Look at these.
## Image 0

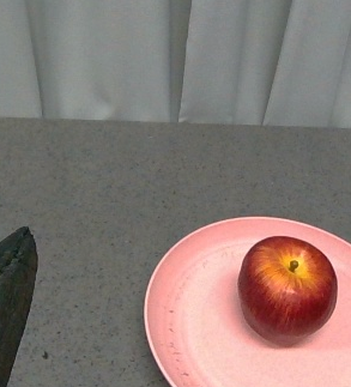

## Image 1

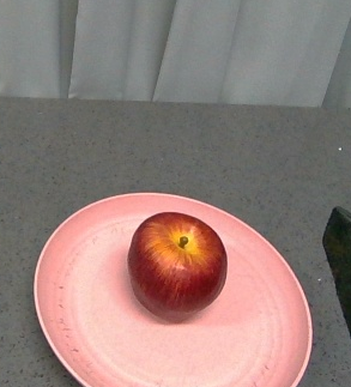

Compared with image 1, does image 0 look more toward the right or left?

left

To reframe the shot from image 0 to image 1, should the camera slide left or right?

right

